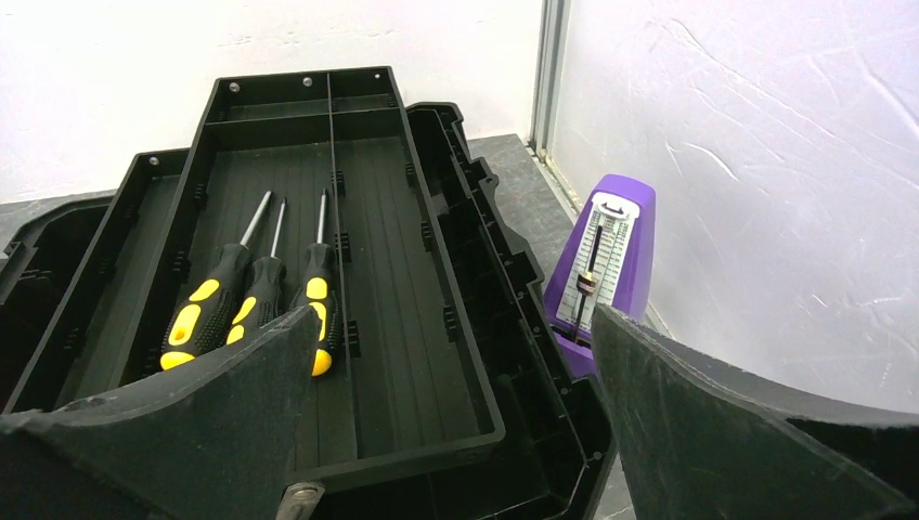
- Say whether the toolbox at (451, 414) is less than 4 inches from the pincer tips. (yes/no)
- Yes.
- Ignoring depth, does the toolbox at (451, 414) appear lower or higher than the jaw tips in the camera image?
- Lower.
